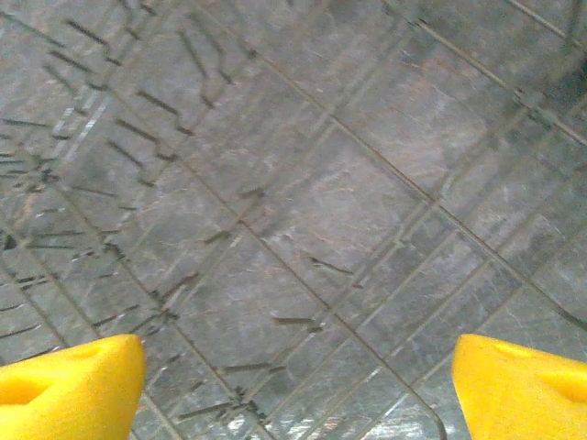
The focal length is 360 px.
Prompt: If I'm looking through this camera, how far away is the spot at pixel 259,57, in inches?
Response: 13 in.

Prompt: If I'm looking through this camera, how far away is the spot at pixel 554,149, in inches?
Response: 10 in.

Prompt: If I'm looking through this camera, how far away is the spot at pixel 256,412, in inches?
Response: 12 in.

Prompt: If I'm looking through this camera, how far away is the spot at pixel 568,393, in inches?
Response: 3 in.

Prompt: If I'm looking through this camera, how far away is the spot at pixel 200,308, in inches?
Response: 13 in.

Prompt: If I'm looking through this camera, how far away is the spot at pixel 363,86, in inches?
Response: 12 in.

